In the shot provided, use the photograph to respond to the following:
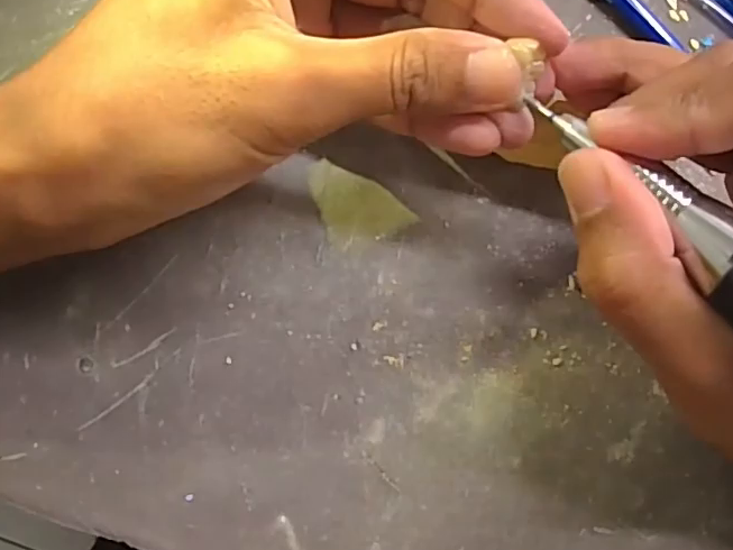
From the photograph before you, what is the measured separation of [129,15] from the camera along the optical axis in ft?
0.43

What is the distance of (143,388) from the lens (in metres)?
0.19

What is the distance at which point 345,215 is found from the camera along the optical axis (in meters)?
0.20

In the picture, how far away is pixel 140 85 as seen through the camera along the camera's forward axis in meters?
0.13

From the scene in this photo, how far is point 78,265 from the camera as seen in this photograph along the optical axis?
0.19 metres

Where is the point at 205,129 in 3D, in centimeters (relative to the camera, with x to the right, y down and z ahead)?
(-3.2, -2.9, 13.3)

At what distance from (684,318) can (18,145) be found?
0.14 metres

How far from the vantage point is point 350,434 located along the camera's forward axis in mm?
193

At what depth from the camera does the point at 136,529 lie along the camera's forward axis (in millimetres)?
181

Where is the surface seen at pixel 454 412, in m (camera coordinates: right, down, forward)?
(0.025, 0.040, 0.196)

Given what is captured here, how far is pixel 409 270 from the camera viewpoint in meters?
0.20

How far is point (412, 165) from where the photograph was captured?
0.670 feet

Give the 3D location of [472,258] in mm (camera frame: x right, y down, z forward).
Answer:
(31, -5, 203)
